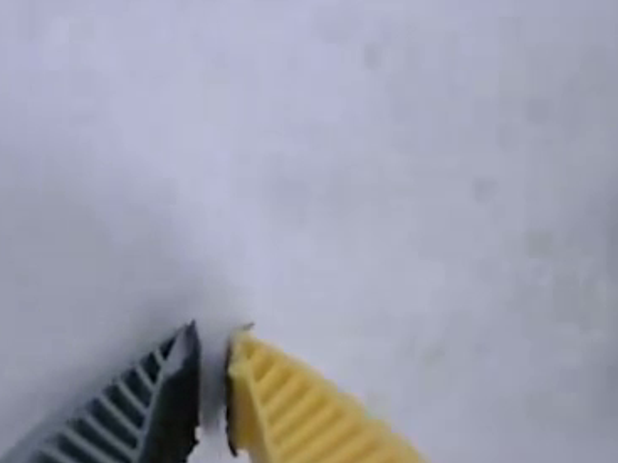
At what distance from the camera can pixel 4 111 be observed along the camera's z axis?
127 mm

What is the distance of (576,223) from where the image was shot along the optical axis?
0.139m

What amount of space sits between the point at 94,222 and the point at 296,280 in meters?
0.038

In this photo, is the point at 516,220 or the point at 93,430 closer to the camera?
the point at 93,430

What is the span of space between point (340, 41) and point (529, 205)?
0.147ft

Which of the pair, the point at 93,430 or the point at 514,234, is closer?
the point at 93,430

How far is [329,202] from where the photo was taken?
0.135m

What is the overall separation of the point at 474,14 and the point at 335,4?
0.024 meters

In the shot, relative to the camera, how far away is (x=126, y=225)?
0.133 metres

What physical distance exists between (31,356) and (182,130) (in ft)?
0.163

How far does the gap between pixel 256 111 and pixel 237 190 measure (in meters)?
0.014

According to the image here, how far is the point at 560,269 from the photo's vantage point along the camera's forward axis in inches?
5.54

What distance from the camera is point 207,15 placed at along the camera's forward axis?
0.420 feet

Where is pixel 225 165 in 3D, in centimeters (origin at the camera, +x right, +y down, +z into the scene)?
(-1.5, -1.2, 13.2)

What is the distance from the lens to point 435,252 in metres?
0.139

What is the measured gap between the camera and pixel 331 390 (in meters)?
0.112

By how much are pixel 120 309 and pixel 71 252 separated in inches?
0.53

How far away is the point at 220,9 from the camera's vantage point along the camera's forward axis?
128mm

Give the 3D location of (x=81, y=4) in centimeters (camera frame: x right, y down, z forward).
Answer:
(-3.8, -3.8, 12.6)

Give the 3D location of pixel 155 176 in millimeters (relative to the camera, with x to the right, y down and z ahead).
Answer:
(-27, -10, 132)
